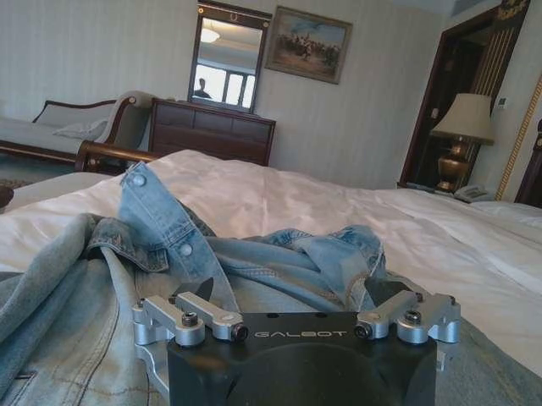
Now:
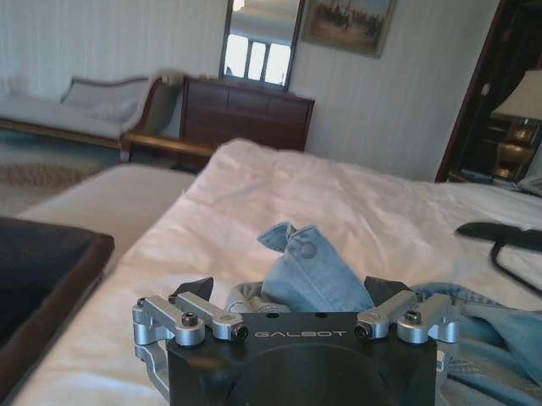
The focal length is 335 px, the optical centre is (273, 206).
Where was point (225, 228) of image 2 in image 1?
hidden
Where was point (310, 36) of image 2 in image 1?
[273, 64]
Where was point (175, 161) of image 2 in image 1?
hidden
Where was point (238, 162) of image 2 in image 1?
[174, 163]
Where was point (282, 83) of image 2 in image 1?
[247, 106]
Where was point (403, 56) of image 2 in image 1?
[359, 82]
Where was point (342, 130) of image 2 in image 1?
[306, 150]
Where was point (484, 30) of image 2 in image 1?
[431, 61]
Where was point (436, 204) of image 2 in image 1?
[356, 201]
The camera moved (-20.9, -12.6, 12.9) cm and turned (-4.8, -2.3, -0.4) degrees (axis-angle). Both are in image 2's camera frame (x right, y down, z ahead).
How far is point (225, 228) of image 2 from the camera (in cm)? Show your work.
Match in image 1: hidden, so can't triangulate
Depth by eye ≈ 63.2 cm
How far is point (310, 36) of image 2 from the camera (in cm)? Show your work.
Match in image 1: (273, 64)
Lens distortion: small
Corrected for the turn = (273, 64) rotated by (4.8, 2.3, 0.4) degrees = (288, 29)
Shift in x = 288 − 310 = -22 px
Pixels from centre = 288 − 273 = 15 px
Depth = (focal length × move right − pixels from centre × move ahead) / shift = (335 × (-20.9) − 15 × 12.9) / (-22) = (-7001.5 − 193.5) / (-22) = -7195 / (-22) = 327.0 cm
